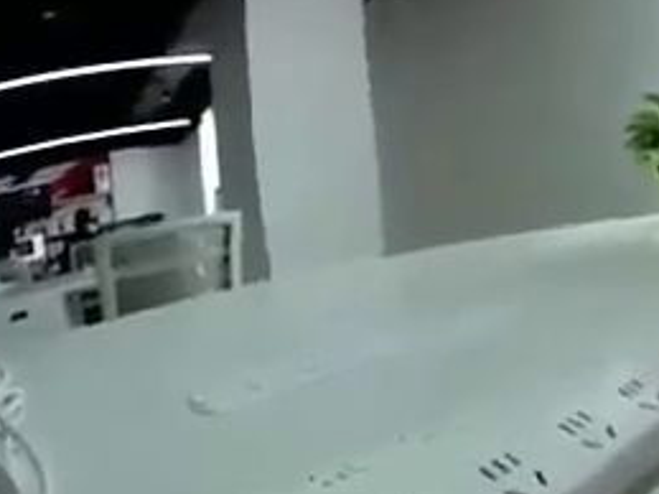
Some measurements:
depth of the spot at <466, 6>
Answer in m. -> 3.073
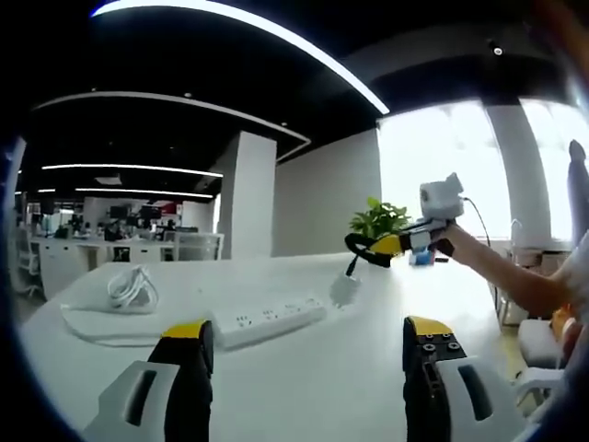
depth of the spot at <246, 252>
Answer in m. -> 2.808
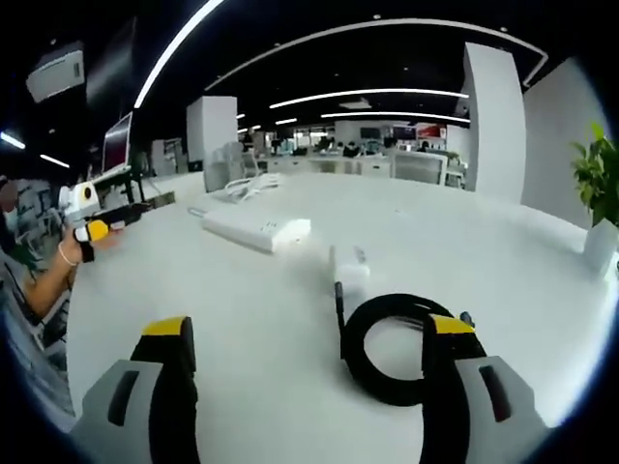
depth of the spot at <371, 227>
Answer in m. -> 0.351
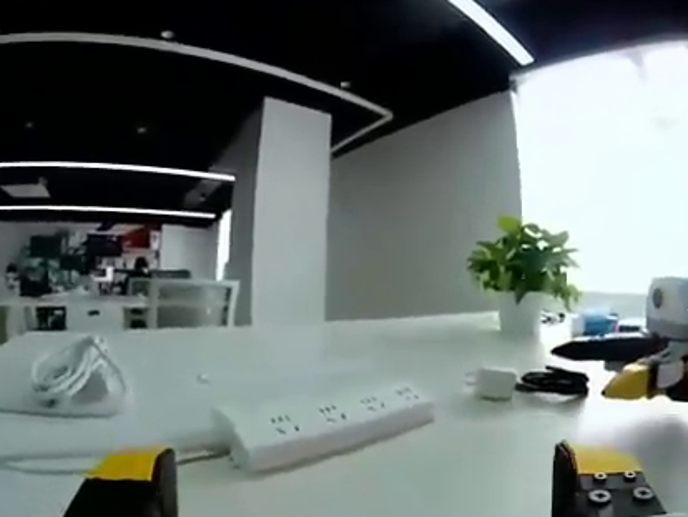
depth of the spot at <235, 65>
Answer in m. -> 2.558
